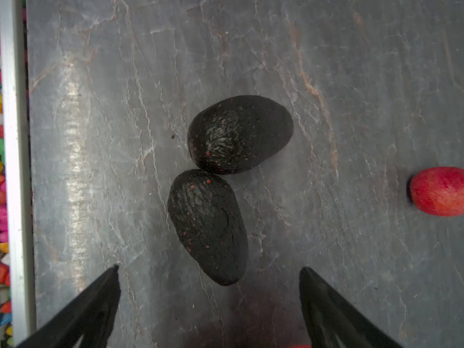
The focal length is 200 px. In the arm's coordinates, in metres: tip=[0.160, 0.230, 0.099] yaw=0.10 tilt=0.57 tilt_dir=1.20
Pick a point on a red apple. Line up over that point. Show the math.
Red apple: at (436, 180)
Going straight down, the gripper lands at: (185, 245)
Gap right in the image ≈ 0.295 m
Gap up in the image ≈ 0.040 m
Image right, in the arm's axes = (cos(yaw), sin(yaw)) = (cos(0.10), sin(0.10)) = (0.995, 0.100)
Image up, in the arm's axes = (-sin(yaw), cos(yaw)) = (-0.100, 0.995)
Move = gap right * image right + gap up * image up = 0.295 * (0.995, 0.100) + 0.040 * (-0.100, 0.995) = (0.290, 0.069) m
New position = tip + move = (0.160, 0.230) + (0.290, 0.069) = (0.450, 0.299) m
Length of the move = sqrt(0.290^2 + 0.069^2) = 0.298 m
Lined up already (within 0.02 m)? 0.298 >= 0.02, so no
